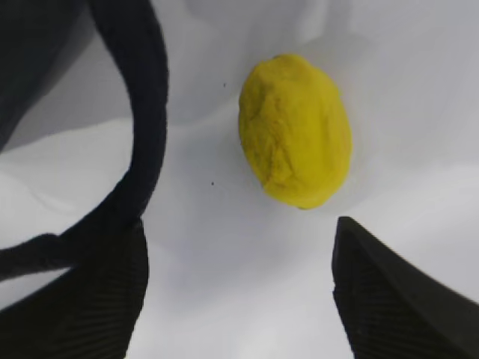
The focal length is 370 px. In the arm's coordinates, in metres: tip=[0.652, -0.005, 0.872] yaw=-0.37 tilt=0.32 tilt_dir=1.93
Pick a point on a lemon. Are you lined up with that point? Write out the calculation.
Lemon: pixel (295, 131)
Where the gripper would land: (261, 195)
Gap right in the image ≈ 0.015 m
Gap up in the image ≈ 0.033 m
Image right, in the arm's axes = (cos(yaw), sin(yaw)) = (cos(-0.37), sin(-0.37)) = (0.932, -0.362)
Image up, in the arm's axes = (-sin(yaw), cos(yaw)) = (0.362, 0.932)
Move = gap right × image right + gap up × image up = 0.015 × (0.932, -0.362) + 0.033 × (0.362, 0.932) = (0.026, 0.025) m
New position = tip + move = (0.652, -0.005) + (0.026, 0.025) = (0.678, 0.020) m
Distance to move = √(0.026² + 0.025²) = 0.036 m
Lined up (within 0.02 m)? 0.036 ≥ 0.02, so no
